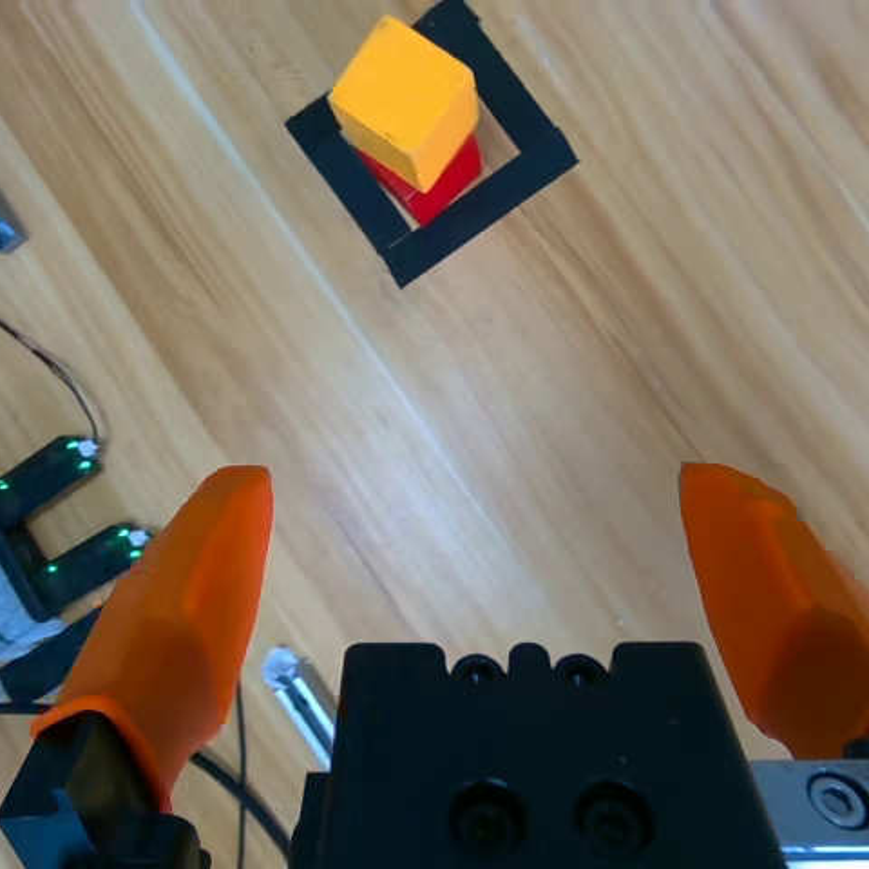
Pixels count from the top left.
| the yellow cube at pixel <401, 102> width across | 5.2 cm. |
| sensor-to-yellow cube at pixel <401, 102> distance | 25.8 cm. |
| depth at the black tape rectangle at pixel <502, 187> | 33.4 cm. |
